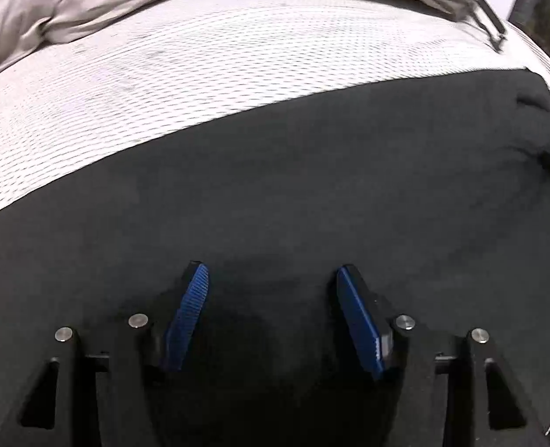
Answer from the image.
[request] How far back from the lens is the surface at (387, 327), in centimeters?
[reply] Approximately 7.5 centimeters.
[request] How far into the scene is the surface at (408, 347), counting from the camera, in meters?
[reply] Approximately 0.067 meters.
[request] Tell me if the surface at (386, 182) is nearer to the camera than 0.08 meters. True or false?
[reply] False.
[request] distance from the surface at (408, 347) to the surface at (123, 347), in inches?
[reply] Approximately 3.2 inches.
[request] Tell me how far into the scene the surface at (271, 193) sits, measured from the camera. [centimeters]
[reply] Approximately 14.8 centimeters.
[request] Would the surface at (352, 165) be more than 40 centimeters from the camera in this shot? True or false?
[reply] False.
